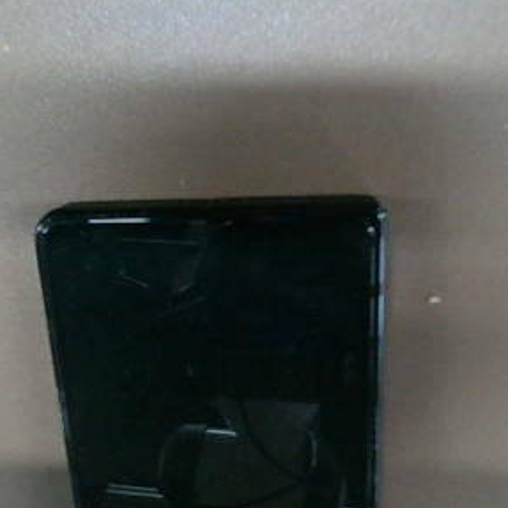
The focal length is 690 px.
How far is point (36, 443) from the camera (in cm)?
16.6
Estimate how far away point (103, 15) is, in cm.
13.2
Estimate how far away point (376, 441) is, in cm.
15.0
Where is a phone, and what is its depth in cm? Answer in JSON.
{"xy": [216, 324], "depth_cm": 14.2}
